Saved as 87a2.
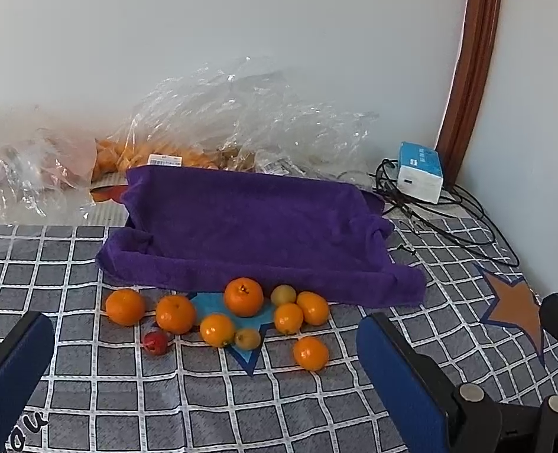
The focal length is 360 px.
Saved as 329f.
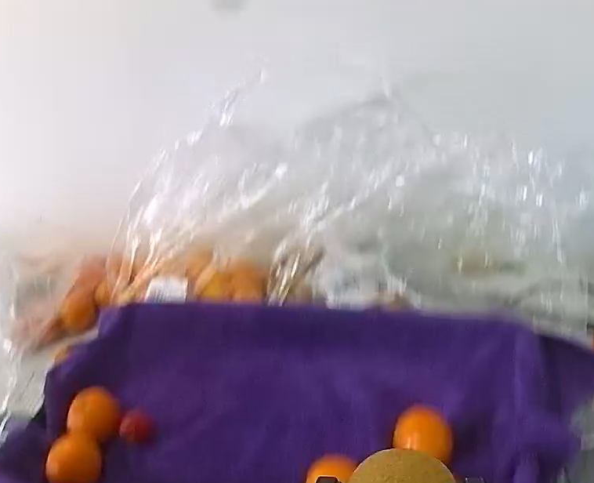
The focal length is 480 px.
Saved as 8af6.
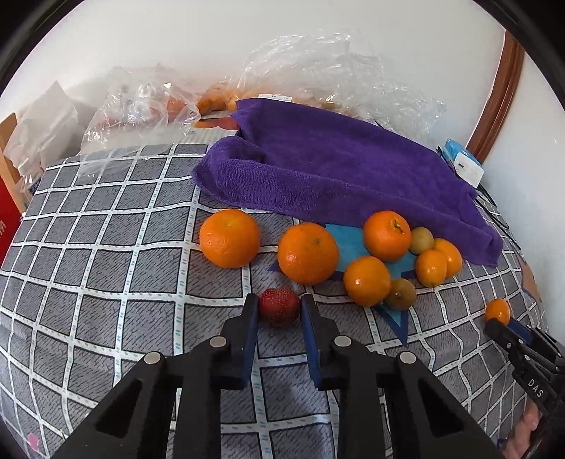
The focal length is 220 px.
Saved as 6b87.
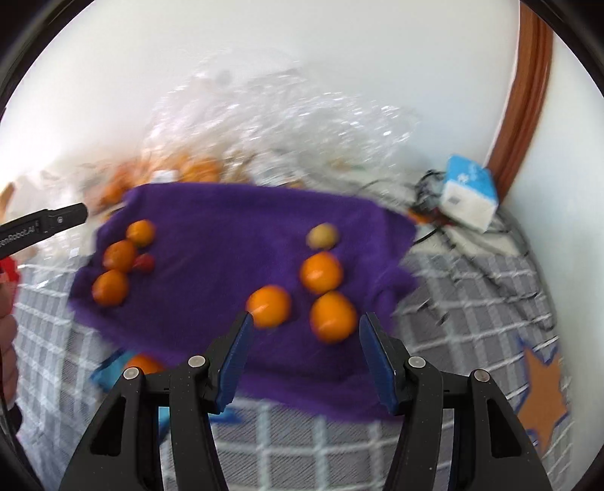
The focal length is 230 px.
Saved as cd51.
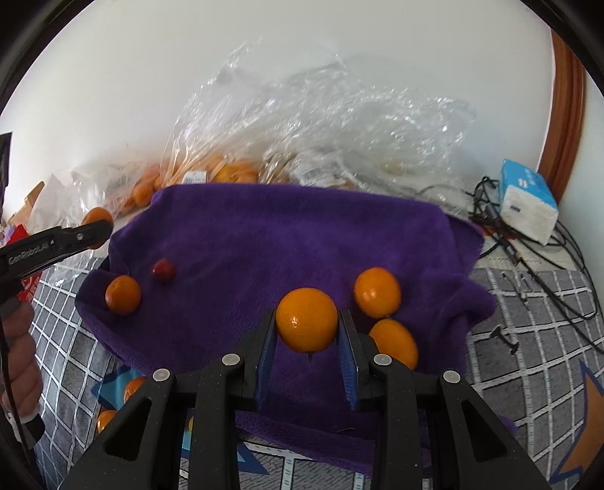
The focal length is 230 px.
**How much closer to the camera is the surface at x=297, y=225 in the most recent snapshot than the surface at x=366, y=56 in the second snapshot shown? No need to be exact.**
188 millimeters

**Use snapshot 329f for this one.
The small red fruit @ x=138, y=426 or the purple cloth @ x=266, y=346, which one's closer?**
The small red fruit

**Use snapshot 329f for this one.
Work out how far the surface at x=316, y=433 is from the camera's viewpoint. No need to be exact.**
273 millimeters

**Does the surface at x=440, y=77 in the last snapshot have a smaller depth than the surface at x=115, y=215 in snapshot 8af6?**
No

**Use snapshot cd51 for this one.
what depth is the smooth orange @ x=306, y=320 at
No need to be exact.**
98 millimeters

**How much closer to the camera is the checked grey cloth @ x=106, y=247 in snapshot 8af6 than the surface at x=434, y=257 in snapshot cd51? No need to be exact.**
34 millimeters

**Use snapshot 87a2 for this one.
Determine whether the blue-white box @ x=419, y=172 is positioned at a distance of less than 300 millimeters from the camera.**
No

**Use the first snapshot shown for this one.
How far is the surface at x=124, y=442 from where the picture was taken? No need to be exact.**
237 millimeters

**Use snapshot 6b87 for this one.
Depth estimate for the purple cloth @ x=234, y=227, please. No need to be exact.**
261 millimeters

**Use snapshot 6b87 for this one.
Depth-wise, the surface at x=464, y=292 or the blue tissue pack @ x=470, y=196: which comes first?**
The surface at x=464, y=292

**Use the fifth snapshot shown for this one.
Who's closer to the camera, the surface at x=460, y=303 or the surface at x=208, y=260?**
The surface at x=460, y=303

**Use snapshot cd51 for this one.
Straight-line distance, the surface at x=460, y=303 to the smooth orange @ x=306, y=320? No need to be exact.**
96 millimeters

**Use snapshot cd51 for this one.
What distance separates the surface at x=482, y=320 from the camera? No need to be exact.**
114 millimeters

